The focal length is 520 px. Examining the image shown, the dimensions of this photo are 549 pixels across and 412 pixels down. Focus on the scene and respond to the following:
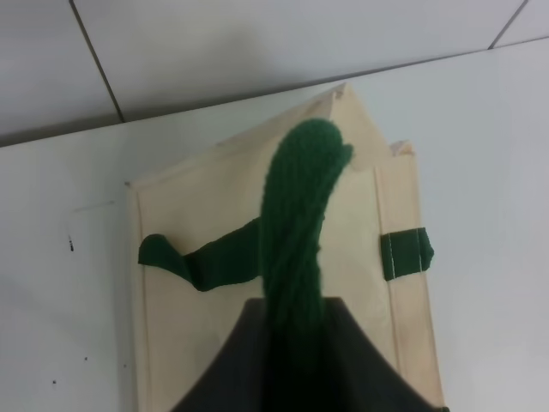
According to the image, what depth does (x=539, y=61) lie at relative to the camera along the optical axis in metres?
0.588

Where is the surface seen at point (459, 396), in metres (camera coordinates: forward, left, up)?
(0.473, -0.167, -0.174)

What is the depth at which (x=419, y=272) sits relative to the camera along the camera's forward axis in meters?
0.499

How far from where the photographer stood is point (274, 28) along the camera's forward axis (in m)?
0.479

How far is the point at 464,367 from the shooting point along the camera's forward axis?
1.586 ft

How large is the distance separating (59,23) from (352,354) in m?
0.412

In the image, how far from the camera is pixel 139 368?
47.1 cm

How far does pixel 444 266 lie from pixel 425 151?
0.121m

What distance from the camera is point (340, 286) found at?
0.462 meters

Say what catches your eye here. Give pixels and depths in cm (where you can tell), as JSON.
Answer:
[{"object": "bag", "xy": [214, 300], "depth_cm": 46.6}, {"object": "green handles", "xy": [297, 224]}]

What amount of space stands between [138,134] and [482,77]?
37.6 cm

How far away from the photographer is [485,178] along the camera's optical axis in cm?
54.3

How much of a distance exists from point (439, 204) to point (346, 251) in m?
0.124

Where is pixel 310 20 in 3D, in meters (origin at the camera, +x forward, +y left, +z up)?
(0.479, -0.034, 0.167)

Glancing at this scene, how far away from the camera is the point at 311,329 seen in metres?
0.097
